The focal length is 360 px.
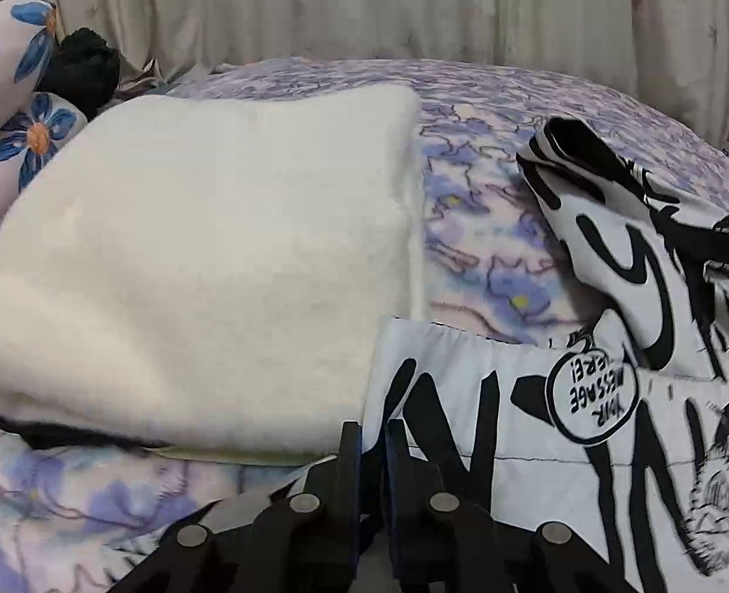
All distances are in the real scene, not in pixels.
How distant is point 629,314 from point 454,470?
5.28 inches

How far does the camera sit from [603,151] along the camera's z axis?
0.663ft

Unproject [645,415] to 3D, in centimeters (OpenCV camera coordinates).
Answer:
(13.0, 5.0, 12.3)

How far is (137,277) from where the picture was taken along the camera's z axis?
12.6 cm

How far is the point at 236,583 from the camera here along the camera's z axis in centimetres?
4.5

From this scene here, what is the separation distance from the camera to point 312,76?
2.113ft

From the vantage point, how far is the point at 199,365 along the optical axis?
114 mm

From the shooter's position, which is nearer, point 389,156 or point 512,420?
point 512,420

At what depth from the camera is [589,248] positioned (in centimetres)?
19.3

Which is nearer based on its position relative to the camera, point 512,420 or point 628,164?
point 512,420

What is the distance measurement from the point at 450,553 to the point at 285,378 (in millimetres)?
72

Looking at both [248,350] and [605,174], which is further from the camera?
[605,174]

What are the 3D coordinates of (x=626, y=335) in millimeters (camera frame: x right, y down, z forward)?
(141, 16, 158)

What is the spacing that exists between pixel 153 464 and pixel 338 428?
11.2cm

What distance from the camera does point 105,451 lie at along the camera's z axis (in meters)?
0.146

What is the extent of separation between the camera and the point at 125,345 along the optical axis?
11.8 centimetres

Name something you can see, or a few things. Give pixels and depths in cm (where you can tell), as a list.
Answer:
- folded cream blanket (202, 261): 12.6 cm
- black-and-white printed garment (631, 444): 11.6 cm
- curtain (366, 2)
- purple floral bedspread (484, 225): 25.9 cm

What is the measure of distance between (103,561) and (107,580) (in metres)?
0.010
